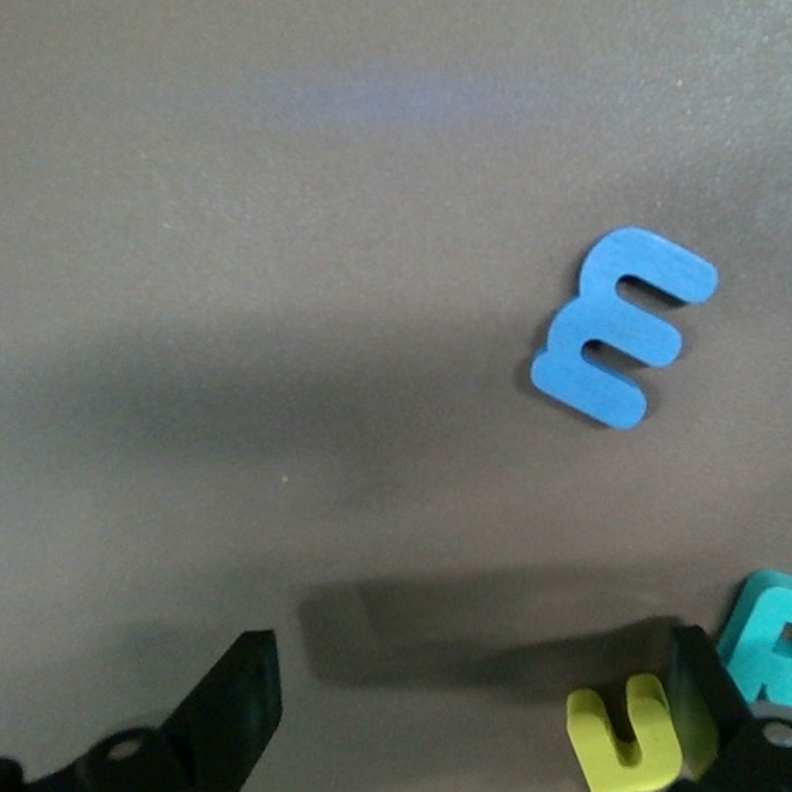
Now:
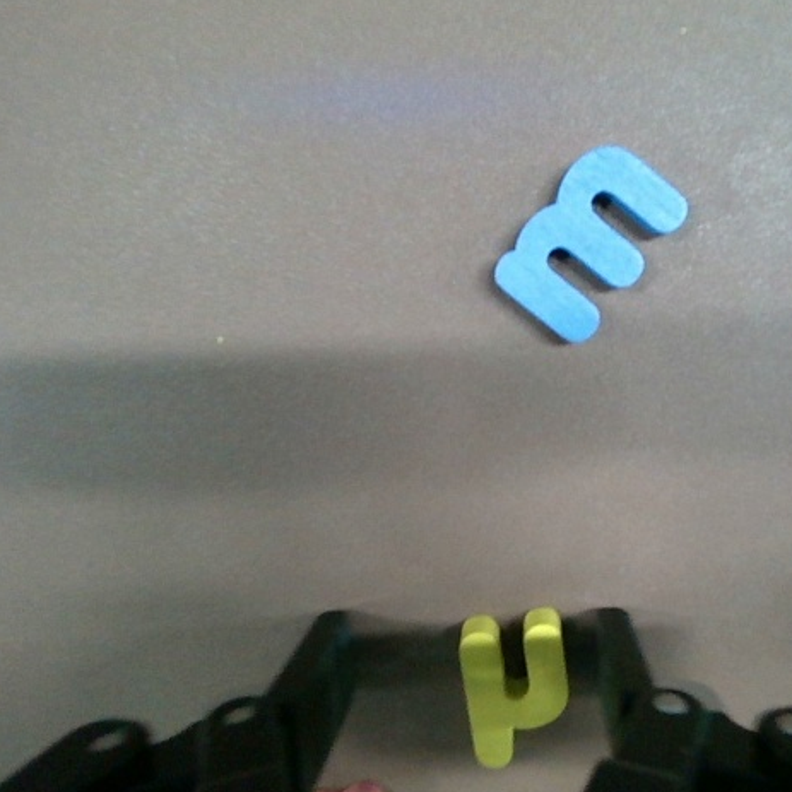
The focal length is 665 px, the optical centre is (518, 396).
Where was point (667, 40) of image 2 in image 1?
[665, 95]
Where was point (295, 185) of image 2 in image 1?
[320, 323]
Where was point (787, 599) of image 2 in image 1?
out of view
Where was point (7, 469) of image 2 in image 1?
[127, 622]
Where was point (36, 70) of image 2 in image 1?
[65, 266]
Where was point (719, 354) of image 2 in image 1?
[777, 406]
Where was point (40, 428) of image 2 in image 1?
[145, 583]
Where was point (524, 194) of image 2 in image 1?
[545, 286]
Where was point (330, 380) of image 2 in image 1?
[394, 498]
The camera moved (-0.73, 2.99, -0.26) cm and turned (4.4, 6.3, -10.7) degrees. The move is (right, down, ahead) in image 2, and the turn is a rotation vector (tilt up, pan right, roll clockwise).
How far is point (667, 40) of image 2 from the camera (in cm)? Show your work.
In image 1: (665, 95)
Lens distortion: small
Without the rotation = (665, 95) rotated by (-4.4, -6.3, 10.7) degrees = (633, 184)
Shift in y = 184 - 40 = 144 px
Pixels from centre = 184 - 396 = -212 px
Depth = (focal length * move down - pixels from centre * move ahead) / shift = (665 * 2.99 - (-212) * (-0.26)) / 144 = (1988.35 - 55.12) / 144 = 1933.23 / 144 = 13.4 cm
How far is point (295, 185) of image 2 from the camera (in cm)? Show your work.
In image 1: (320, 323)
Lens distortion: small
Without the rotation = (320, 323) rotated by (-4.4, -6.3, 10.7) degrees = (253, 329)
Shift in y = 329 - 185 = 144 px
Pixels from centre = 329 - 396 = -67 px
Depth = (focal length * move down - pixels from centre * move ahead) / shift = (665 * 2.99 - (-67) * (-0.26)) / 144 = (1988.35 - 17.42) / 144 = 1970.93 / 144 = 13.7 cm
